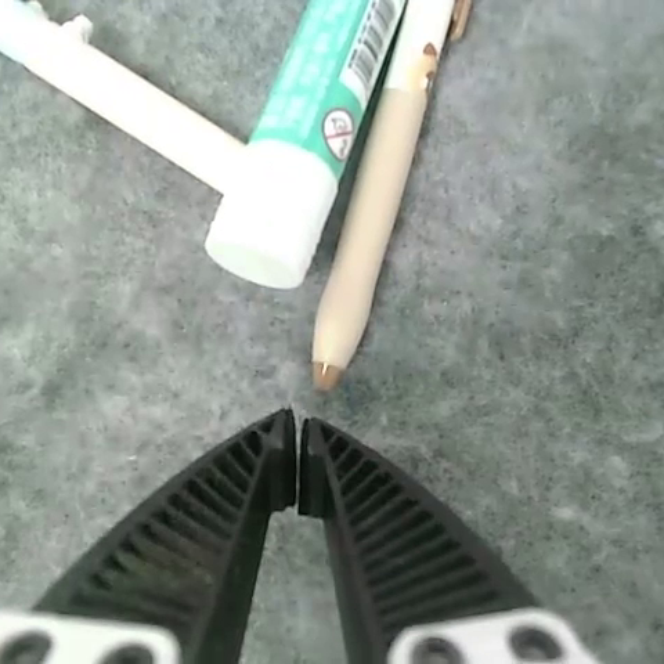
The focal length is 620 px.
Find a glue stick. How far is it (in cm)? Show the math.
Position in the image: (274, 208)
Endpoints: (262, 116), (350, 149)
Span in pixels = √((350 - 262)² + (149 - 116)²) = 94 px
Actual span ≈ 1.9 cm
Distance = focal length · actual span / span in pixels = 620 · 1.9 / 94 = 12.5 cm
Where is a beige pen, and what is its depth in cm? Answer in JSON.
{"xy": [345, 305], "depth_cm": 13.3}
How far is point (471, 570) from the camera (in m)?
0.089
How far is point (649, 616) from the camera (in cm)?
13.2
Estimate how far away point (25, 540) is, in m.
0.135
